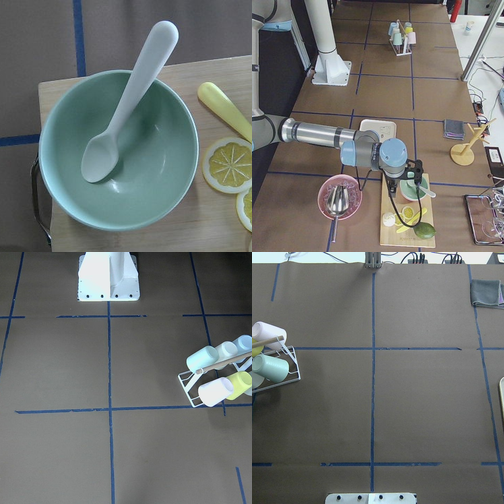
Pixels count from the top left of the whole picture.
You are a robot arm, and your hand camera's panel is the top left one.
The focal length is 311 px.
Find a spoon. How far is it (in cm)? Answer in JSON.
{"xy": [116, 148], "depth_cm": 28.9}
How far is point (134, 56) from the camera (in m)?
0.353
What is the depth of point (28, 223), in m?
0.351
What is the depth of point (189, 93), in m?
0.333
